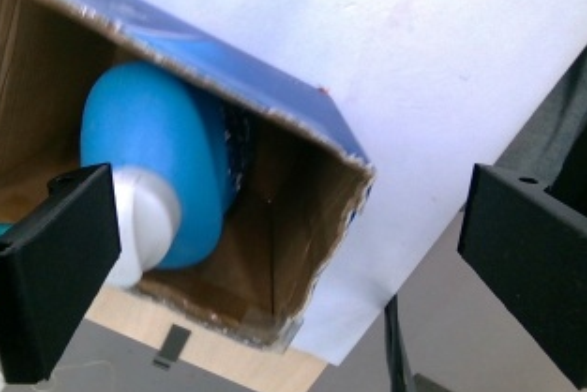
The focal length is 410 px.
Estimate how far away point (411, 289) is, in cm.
113.6
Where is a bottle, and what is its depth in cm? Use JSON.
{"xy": [156, 165], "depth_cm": 14.0}
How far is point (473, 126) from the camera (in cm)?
30.9
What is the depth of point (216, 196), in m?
0.16
